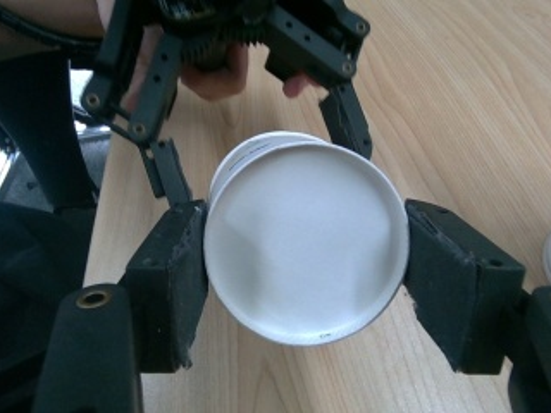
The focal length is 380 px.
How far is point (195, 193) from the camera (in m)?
0.26
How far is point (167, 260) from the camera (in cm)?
7.1
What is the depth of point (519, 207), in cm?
22.2
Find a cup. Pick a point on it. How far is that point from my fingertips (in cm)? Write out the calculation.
Where the fingertips would meet: pixel (301, 227), depth ≈ 11.2 cm
Cup: pixel (305, 236), depth ≈ 9.1 cm
Ahead = object depth − fingertip depth = 9.1 − 11.2 = -2.1 cm
Right of the fingertips ≈ -0.1 cm
Down from the fingertips ≈ 0.1 cm
Straight-line distance = √(ahead² + right² + down²) = √((-2.1)² + (-0.1)² + 0.1²) = 2.1 cm
